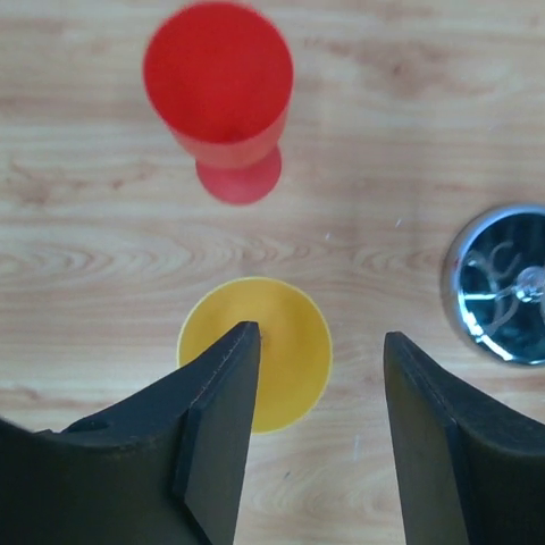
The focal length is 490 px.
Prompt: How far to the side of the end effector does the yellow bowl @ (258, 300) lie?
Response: 1.4 inches left

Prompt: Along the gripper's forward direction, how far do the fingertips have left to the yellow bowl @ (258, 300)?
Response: 3.1 inches

